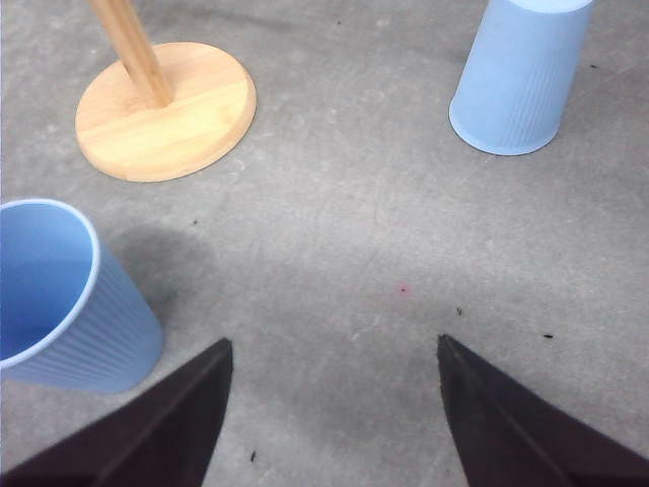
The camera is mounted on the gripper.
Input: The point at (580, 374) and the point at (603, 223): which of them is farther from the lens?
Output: Between the point at (580, 374) and the point at (603, 223), the more distant from the lens is the point at (603, 223).
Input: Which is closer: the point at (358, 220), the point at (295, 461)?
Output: Between the point at (358, 220) and the point at (295, 461), the one that comes first in depth is the point at (295, 461).
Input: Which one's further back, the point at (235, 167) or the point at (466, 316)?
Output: Comparing the point at (466, 316) and the point at (235, 167), the more distant object is the point at (235, 167).
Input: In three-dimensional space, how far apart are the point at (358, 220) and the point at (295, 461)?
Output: The actual distance between the point at (358, 220) and the point at (295, 461) is close to 15.9 cm.
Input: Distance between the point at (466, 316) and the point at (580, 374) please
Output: Straight-line distance, the point at (466, 316) to the point at (580, 374): 6.9 cm.
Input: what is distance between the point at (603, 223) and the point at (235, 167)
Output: As the crow flies, the point at (603, 223) to the point at (235, 167) is 26.7 cm.
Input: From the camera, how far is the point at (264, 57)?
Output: Judging by eye, the point at (264, 57) is 41.9 cm from the camera.
